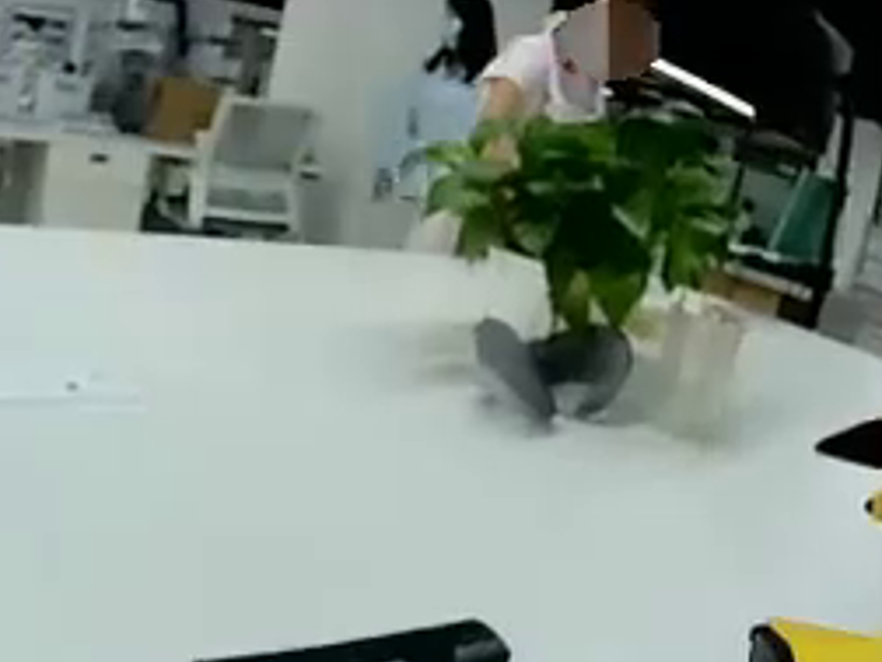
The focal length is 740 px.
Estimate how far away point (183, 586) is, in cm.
34.4
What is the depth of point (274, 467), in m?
0.496
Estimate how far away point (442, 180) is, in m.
0.772
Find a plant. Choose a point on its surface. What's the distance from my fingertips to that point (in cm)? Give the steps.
Where the fingertips would meet: at (339, 545), depth ≈ 12.4 cm
Plant: at (621, 204), depth ≈ 69.4 cm
Ahead = object depth - fingertip depth = 69.4 - 12.4 = 57.0 cm
Right of the fingertips ≈ 26.4 cm
Down from the fingertips ≈ -10.5 cm
Straight-line distance = sqrt(ahead^2 + right^2 + down^2) = sqrt(57.0^2 + 26.4^2 + (-10.5)^2) = 63.7 cm
